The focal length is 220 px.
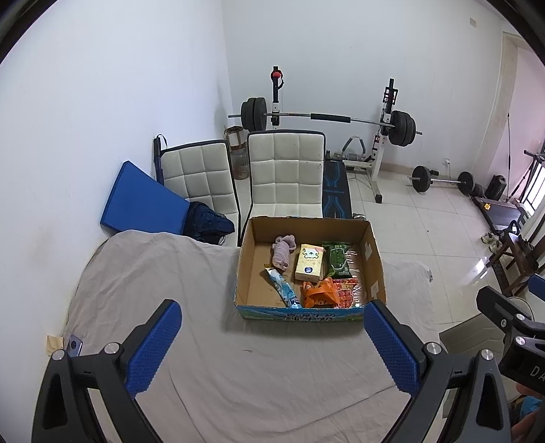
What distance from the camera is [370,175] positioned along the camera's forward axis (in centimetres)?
210.5

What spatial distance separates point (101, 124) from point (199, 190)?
625 millimetres

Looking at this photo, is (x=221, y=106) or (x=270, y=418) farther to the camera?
(x=221, y=106)

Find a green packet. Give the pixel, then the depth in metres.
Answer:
[337, 259], 0.559 metres

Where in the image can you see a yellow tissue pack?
(308,267)

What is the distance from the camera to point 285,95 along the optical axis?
1.857m

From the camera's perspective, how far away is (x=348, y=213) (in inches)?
62.07

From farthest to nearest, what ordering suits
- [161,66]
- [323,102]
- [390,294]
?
1. [323,102]
2. [161,66]
3. [390,294]

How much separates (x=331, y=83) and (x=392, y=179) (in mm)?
1177

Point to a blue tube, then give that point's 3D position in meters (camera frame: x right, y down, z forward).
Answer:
[283, 288], at (0.028, 0.166, 0.539)

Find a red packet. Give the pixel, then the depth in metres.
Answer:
[345, 297], 0.498 metres

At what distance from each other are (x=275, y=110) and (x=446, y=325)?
81.87 inches

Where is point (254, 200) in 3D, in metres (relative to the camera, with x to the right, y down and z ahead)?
(-0.102, -0.117, 1.249)

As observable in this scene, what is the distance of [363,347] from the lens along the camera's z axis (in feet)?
1.428

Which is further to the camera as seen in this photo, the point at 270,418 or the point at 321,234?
the point at 321,234

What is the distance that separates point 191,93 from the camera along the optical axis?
122.5 centimetres

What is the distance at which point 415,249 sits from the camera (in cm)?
147.2

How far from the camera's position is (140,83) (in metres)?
0.757

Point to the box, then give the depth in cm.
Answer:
(308, 317), 45.8 cm

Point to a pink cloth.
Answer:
(283,252)

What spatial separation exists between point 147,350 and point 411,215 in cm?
213.0

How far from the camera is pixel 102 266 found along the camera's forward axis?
1.929 ft

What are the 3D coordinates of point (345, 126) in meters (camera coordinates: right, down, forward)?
(0.698, -0.919, 1.932)
